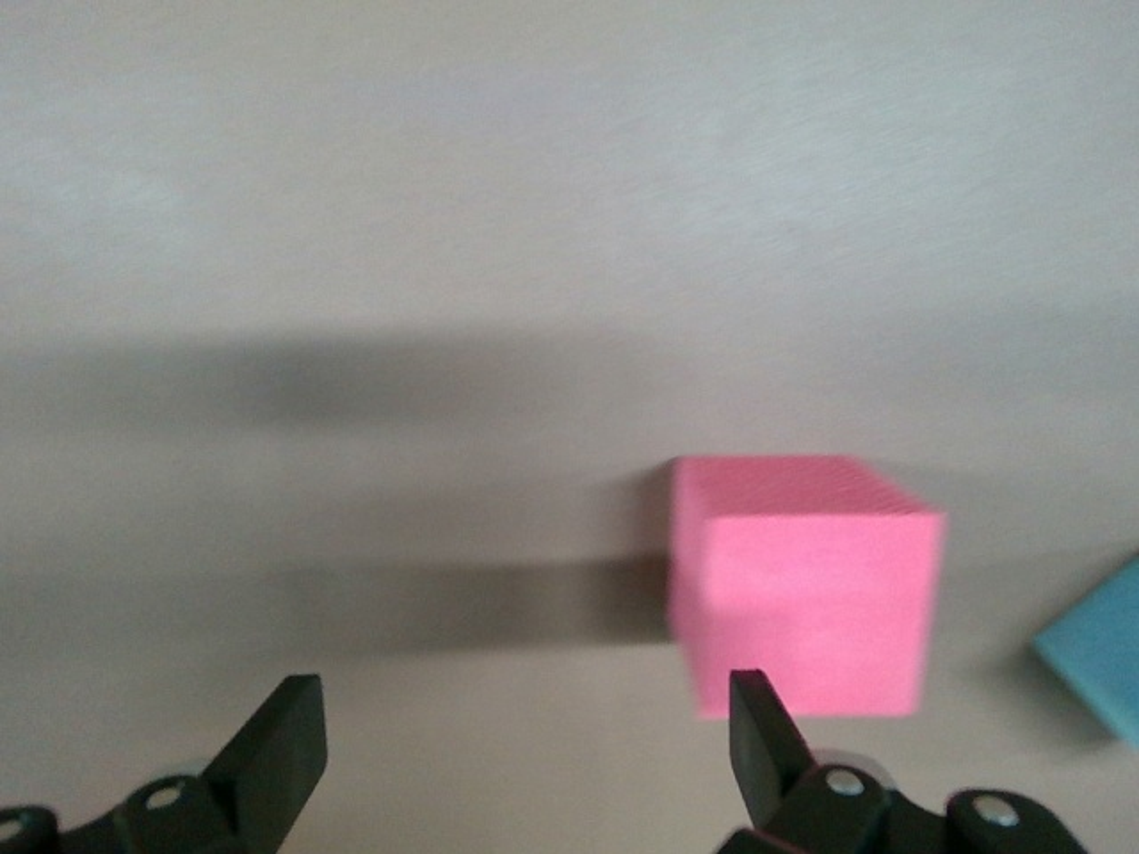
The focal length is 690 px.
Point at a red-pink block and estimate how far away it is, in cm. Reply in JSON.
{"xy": [805, 559], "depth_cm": 18.4}
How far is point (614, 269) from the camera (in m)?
0.217
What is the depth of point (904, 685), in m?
0.192
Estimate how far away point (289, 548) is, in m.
0.238
